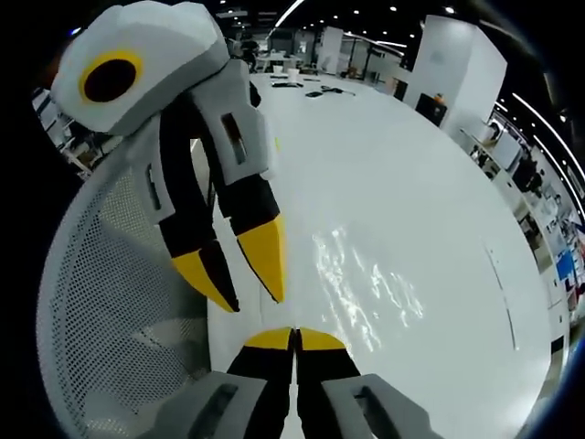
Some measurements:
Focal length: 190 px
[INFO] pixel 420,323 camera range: 19.9 cm
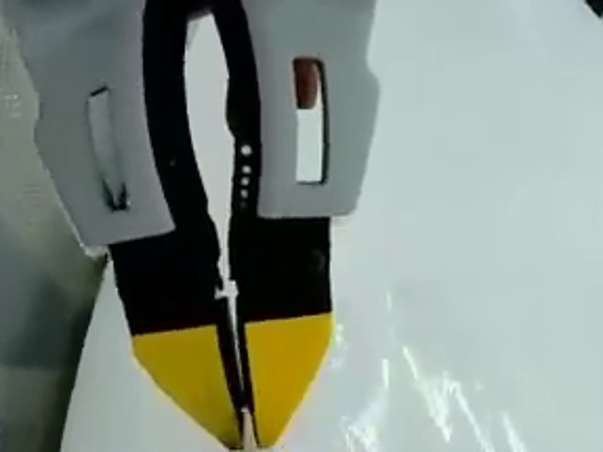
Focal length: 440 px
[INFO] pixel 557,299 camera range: 32.6 cm
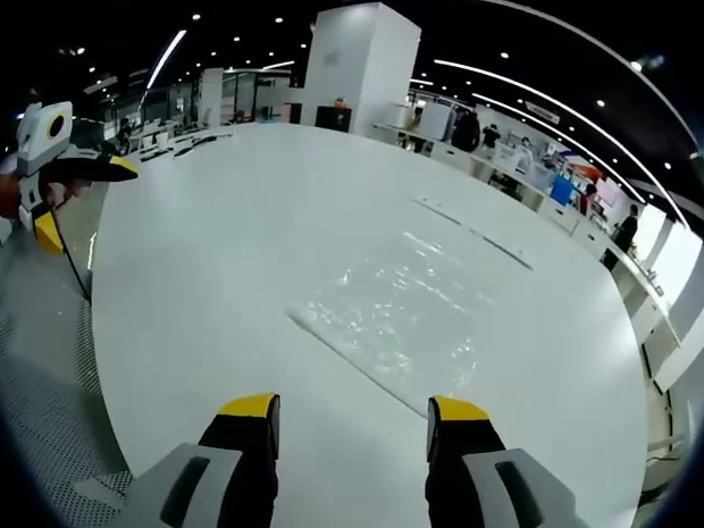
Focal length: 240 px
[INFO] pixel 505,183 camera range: 380.5 cm
